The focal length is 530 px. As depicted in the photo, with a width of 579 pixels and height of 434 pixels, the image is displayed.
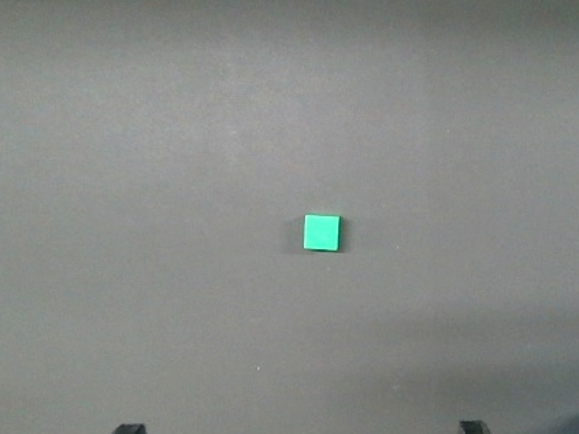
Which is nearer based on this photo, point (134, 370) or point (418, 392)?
point (418, 392)

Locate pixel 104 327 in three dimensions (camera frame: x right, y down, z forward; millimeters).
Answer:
(-213, 130, 628)

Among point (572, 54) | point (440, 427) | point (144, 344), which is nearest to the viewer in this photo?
point (572, 54)

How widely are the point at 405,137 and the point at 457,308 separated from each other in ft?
0.647

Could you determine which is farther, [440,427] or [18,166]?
[18,166]

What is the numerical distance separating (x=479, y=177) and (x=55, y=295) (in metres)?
0.499

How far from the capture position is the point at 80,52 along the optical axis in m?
0.611

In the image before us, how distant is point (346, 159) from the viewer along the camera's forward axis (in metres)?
0.580

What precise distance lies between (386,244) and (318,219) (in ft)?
0.281

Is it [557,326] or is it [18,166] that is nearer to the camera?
[557,326]

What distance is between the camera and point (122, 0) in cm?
60.1

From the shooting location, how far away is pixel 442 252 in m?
0.572

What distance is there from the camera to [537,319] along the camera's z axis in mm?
561

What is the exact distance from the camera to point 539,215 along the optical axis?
55.5 cm

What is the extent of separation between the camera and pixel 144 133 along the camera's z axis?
60.7cm

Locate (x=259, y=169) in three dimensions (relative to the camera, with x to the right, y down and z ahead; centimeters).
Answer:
(-3.2, -5.2, 59.3)

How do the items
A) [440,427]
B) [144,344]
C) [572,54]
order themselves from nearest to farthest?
[572,54], [440,427], [144,344]

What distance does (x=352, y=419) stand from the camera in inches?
23.47

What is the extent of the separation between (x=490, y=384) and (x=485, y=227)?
0.179 meters

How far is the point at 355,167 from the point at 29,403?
1.565ft

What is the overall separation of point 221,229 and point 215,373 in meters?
0.168

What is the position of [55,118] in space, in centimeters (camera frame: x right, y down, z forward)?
(-25.7, -10.7, 61.9)

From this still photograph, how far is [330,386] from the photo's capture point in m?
0.597
